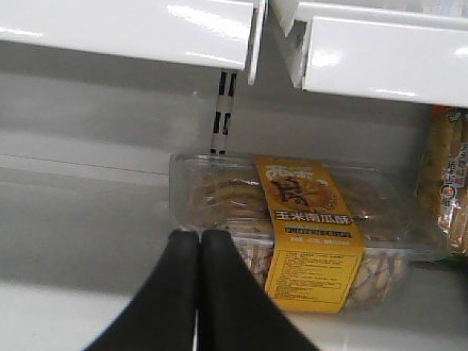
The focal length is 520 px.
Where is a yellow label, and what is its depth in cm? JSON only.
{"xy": [319, 239], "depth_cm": 42.5}
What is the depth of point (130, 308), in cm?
8.3
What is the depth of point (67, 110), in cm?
62.7
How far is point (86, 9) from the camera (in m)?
0.221
